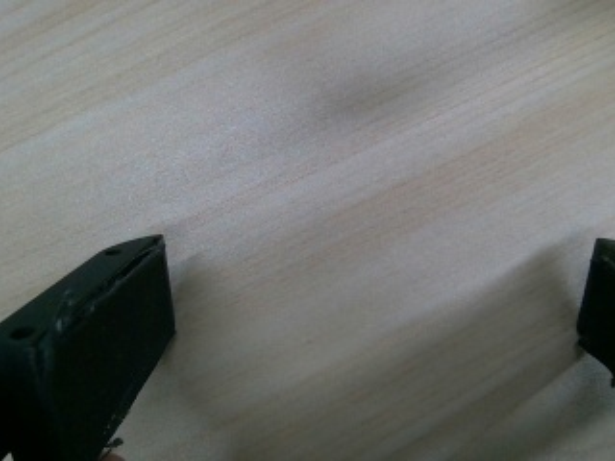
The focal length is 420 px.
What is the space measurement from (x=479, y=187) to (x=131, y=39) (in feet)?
0.31

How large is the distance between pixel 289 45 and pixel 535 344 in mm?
94

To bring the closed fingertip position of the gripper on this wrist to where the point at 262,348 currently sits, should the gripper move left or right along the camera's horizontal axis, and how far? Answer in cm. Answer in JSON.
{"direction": "left", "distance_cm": 2.8}

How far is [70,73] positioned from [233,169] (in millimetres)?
50

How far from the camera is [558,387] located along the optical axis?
9.0 cm

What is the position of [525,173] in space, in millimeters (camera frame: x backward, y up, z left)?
(-97, 14, -53)

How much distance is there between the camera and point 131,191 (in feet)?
0.34

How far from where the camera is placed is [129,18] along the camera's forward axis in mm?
112

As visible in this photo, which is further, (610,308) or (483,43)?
(483,43)

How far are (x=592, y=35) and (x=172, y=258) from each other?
0.12 metres

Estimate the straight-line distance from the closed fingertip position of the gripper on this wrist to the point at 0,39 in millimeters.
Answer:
113

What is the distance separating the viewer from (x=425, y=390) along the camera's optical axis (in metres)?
0.09

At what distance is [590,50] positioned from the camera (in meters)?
0.10

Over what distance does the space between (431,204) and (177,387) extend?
0.237ft

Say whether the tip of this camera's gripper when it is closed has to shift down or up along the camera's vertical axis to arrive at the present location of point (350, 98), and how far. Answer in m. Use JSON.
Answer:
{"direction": "up", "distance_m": 0.040}

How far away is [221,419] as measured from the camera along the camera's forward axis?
0.311 ft

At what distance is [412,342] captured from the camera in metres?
0.09

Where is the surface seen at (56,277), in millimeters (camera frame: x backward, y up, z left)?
(-103, -11, 59)

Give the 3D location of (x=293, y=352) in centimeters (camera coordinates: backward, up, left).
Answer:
(-9.6, -2.8, 0.3)

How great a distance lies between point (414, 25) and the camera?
0.345ft

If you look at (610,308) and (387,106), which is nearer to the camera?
(610,308)

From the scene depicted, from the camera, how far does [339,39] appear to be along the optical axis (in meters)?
0.11

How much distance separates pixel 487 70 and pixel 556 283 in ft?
0.18

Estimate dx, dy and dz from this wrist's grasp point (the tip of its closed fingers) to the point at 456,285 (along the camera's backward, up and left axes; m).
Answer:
(0.018, -0.005, -0.017)
